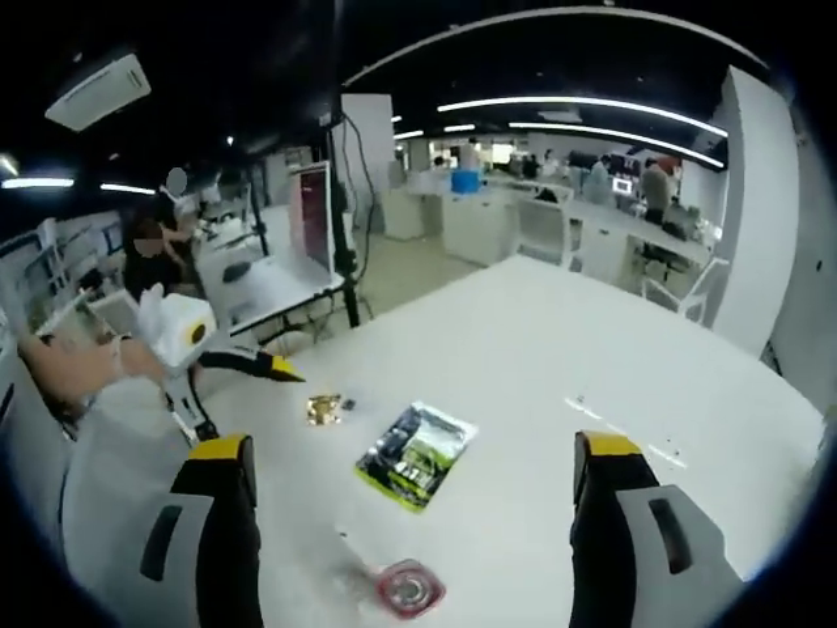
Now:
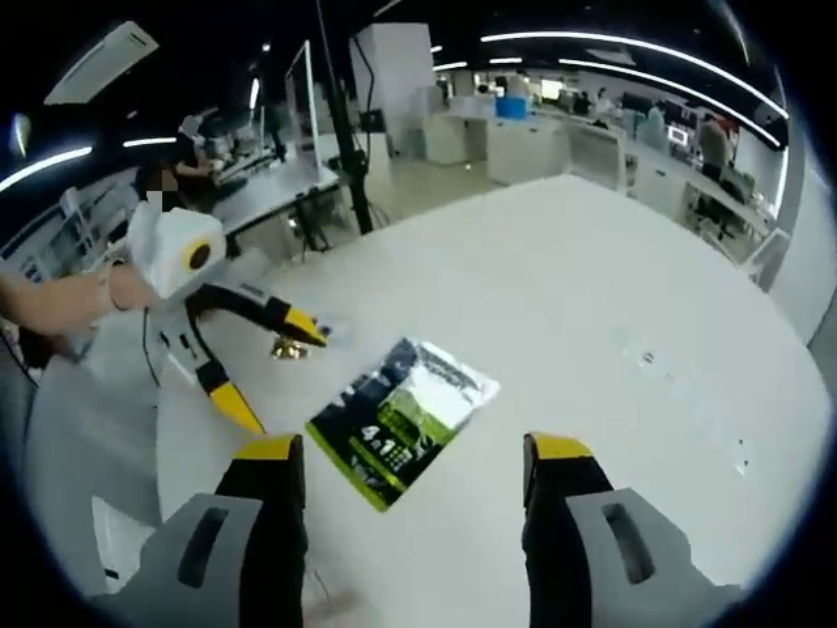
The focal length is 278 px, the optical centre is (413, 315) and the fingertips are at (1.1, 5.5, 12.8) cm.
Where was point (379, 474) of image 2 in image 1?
[412, 491]
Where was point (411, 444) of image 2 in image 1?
[429, 470]
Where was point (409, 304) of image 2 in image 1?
[409, 380]
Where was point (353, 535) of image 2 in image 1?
[402, 532]
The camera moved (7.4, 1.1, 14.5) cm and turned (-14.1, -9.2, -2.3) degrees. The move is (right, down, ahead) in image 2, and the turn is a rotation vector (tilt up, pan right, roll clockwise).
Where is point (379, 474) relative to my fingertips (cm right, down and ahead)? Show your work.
Same point in image 1: (412, 491)
Lens distortion: noticeable, but triangulation still works here
Without the rotation = (412, 491) rotated by (14.1, 9.2, 2.3) degrees = (450, 408)
Disparity in x = 450 − 379 = 71 px
Pixels from centre = 450 − 413 = 37 px
Depth = (focal length × move right − pixels from centre × move ahead) ÷ disparity = (278 × 7.4 − 37 × 14.5) ÷ 71 = (2057.2 − 536.5) ÷ 71 = 1520.7 ÷ 71 = 21.4 cm
Right of the camera ≈ -3.0 cm
Down from the camera ≈ 13.9 cm
Offset = (right, down, depth) − fingertips = (-3.0, 13.9, 21.4) − (1.1, 5.5, 12.8) = (-4.1, 8.4, 8.6) cm
Between the fingers? no
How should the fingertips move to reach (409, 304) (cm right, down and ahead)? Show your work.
Same point in image 1: (409, 380)
Lens distortion: small
Without the rotation = (409, 380) rotated by (14.1, 9.2, 2.3) degrees = (452, 311)
Disparity in x = 452 − 409 = 43 px
Pixels from centre = 452 − 413 = 39 px
Depth = (focal length × move right − pixels from centre × move ahead) ÷ disparity = (278 × 7.4 − 39 × 14.5) ÷ 43 = (2057.2 − 565.5) ÷ 43 = 1491.7 ÷ 43 = 34.7 cm
Right of the camera = (x − centre x) × depth ÷ focal length = (409 − 413) × 34.7 ÷ 278 = -0.5 cm
Down from the camera = (y − centre y) × depth ÷ focal length = (304 − 315) × 34.7 ÷ 278 = -1.4 cm
Offset = (right, down, depth) − fingertips = (-0.5, -1.4, 34.7) − (1.1, 5.5, 12.8) = (-1.6, -6.9, 21.9) cm
Between the fingers? no
